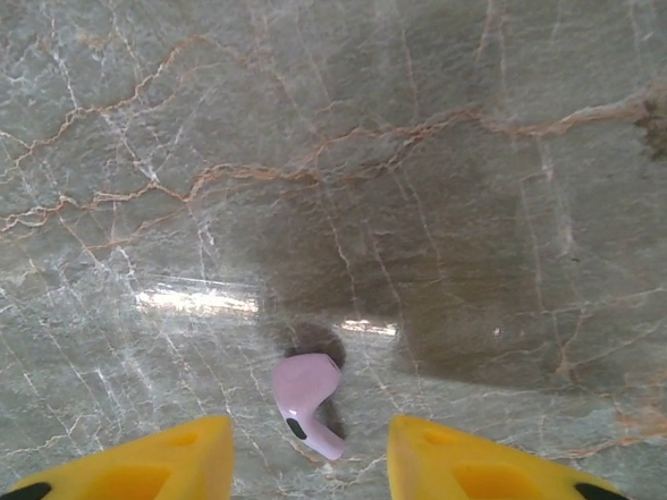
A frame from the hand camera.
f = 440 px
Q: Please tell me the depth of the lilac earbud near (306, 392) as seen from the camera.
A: 106mm
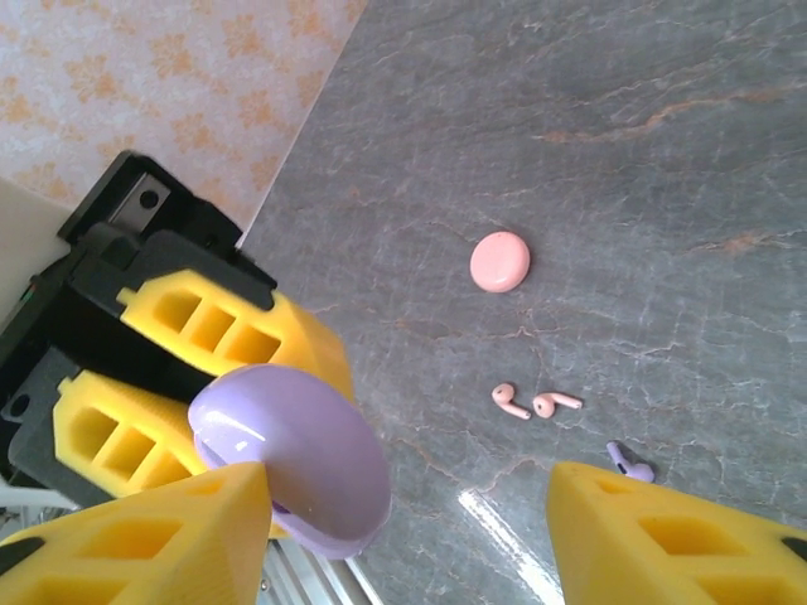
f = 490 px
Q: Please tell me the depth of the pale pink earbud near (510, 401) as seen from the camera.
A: 366mm
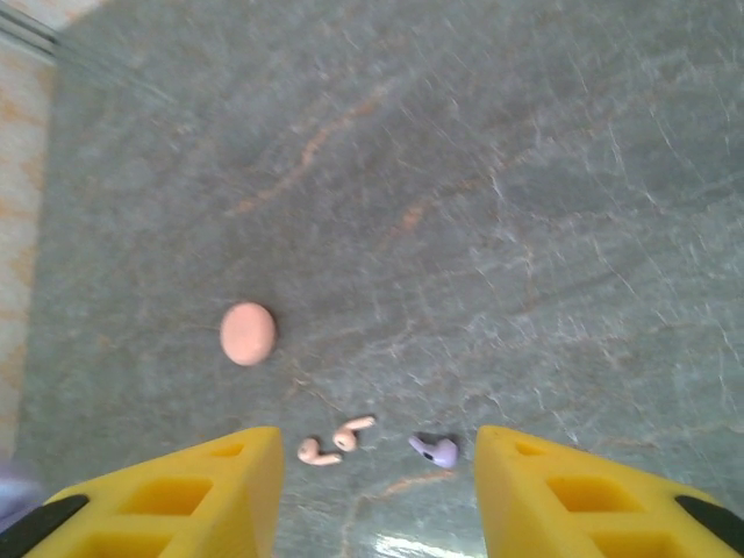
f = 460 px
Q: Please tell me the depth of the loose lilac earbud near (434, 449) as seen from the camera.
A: 283mm
